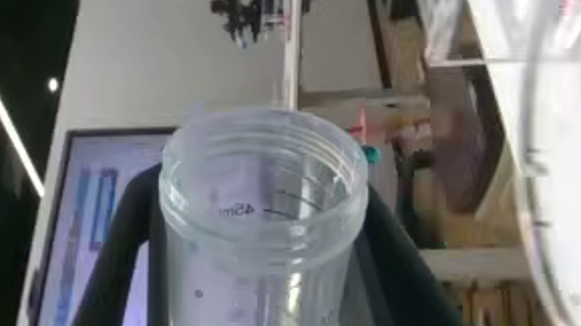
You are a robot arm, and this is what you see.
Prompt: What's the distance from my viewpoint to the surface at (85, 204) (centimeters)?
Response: Looks like 326.5 centimeters.

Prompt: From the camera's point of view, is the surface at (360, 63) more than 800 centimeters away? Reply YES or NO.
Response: NO

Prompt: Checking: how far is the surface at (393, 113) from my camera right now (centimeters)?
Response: The surface at (393, 113) sits about 138.1 centimeters away.

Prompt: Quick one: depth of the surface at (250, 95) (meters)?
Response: It's roughly 3.988 meters from the lens.

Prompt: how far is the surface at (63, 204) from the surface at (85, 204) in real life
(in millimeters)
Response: My estimate is 120 millimeters.

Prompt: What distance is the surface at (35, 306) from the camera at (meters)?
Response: It's about 2.932 meters away.

